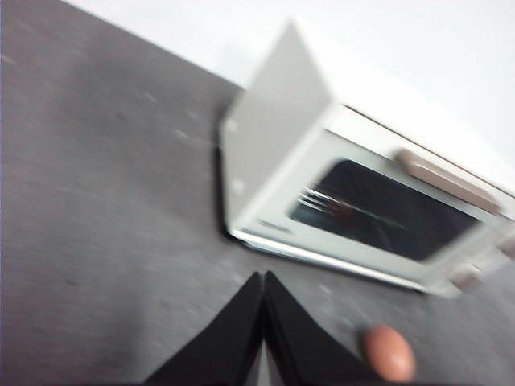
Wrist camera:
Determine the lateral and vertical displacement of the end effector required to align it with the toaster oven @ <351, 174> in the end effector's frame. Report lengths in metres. right 0.080 m, then down 0.032 m
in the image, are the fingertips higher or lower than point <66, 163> lower
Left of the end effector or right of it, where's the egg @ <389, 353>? right
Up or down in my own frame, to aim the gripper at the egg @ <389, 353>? down
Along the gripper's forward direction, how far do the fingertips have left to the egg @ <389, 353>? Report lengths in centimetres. 18.9 cm
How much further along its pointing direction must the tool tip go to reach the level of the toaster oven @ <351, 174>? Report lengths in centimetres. 21.9 cm
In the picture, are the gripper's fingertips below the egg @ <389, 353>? no
